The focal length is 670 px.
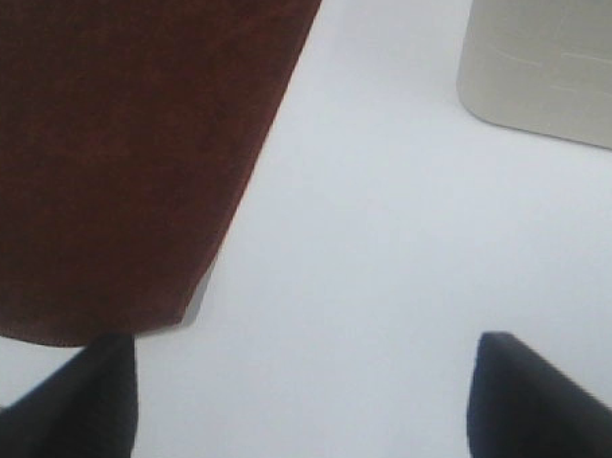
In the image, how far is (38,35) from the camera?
47.0cm

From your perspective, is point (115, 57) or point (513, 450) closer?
point (513, 450)

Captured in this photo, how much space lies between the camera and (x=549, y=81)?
379 millimetres

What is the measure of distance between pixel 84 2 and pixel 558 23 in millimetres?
330

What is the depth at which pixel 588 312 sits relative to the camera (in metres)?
0.371

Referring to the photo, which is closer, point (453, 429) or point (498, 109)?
point (453, 429)

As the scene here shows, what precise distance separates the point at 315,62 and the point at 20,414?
1.315ft

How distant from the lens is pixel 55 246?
38.9cm

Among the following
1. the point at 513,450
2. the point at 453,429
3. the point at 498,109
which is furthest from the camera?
the point at 498,109

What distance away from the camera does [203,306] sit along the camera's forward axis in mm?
374

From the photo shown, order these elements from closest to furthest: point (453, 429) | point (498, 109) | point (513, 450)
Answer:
point (513, 450)
point (453, 429)
point (498, 109)

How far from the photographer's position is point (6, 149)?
1.385ft

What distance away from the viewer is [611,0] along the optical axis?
318 mm

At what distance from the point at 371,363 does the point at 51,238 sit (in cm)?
19.7

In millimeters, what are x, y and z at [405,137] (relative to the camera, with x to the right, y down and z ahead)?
(64, -59, 431)

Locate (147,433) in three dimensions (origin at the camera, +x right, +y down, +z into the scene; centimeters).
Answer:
(-8.0, 10.3, 34.3)

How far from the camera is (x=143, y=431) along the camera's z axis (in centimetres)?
34.4

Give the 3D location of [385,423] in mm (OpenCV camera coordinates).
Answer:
(40, 98, 344)

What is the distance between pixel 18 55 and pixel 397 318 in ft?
1.026

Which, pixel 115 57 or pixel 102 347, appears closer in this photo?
pixel 102 347

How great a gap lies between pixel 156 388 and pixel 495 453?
0.271 meters

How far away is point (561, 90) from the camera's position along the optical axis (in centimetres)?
38.3
